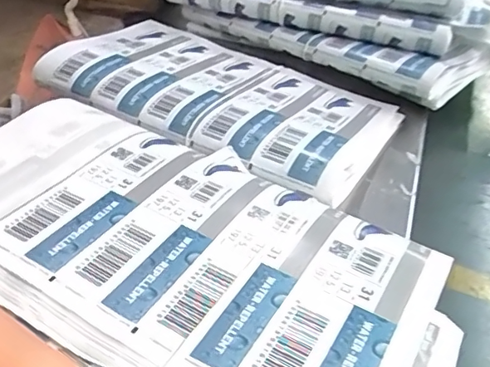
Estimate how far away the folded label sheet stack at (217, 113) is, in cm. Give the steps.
Opposite edges: (65, 42), (368, 169)
True span ≈ 24.2 cm
Span in pixels = √((368 - 65)² + (169 - 42)²) = 329 px
Focal length ≈ 520 px
Depth = focal length · true span / span in pixels = 520 · 24.2 / 329 = 38.2 cm
